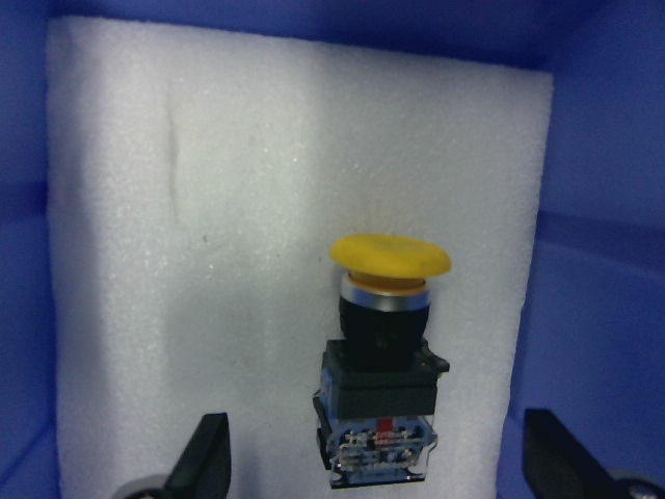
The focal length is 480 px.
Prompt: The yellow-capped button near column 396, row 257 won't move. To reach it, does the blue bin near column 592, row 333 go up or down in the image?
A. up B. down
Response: A

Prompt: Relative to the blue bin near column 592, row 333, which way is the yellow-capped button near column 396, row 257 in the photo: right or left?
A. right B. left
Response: B

